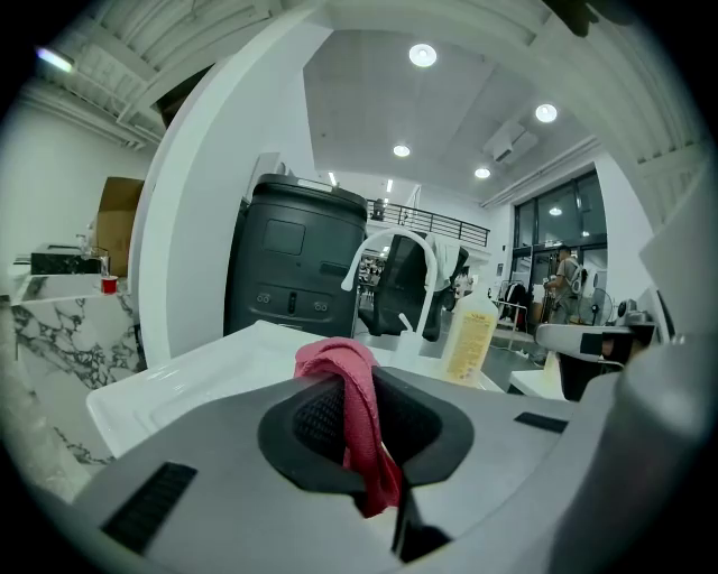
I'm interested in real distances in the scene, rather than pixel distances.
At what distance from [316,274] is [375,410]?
2.059ft

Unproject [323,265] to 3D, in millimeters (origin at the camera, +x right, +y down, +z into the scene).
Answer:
(-147, -86, 680)

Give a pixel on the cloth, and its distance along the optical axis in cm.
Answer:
(353,404), 8.8 cm

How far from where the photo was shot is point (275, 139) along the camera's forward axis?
1569mm

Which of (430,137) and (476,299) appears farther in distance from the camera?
(430,137)

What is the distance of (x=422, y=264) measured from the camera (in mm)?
915

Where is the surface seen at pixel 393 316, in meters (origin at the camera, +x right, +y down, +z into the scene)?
(0.199, 0.181, 0.981)

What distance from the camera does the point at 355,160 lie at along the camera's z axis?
4799mm

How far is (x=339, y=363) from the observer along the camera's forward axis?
3.70 inches

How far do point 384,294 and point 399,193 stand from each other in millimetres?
5865

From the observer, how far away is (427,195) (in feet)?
17.623

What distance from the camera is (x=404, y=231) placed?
0.400 m

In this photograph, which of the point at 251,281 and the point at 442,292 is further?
the point at 442,292

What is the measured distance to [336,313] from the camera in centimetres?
72.6

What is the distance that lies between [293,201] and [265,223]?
143 millimetres

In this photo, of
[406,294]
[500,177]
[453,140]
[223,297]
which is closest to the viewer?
[223,297]

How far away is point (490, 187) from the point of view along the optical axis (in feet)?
15.465

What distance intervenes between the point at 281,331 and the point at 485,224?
7.566m
